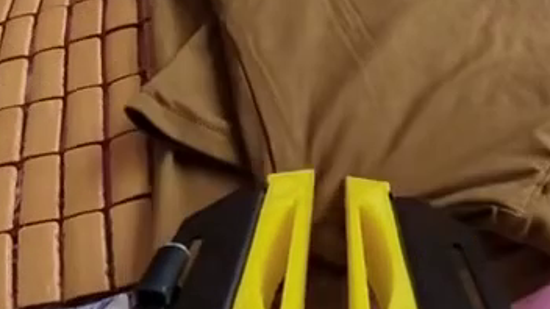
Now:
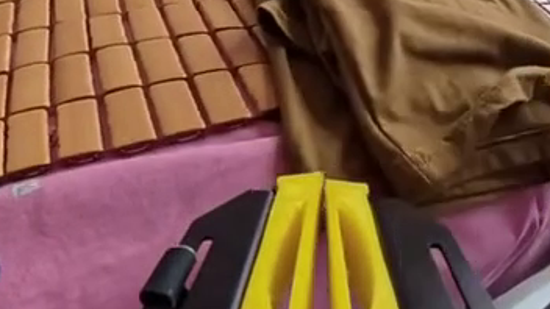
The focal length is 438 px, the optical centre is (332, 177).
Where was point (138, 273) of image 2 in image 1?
out of view
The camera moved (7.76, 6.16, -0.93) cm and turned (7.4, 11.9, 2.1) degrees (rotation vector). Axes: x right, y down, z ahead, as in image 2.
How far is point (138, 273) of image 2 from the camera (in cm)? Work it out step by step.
Same point in image 1: out of view, so can't triangulate
Depth ≈ 18.2 cm
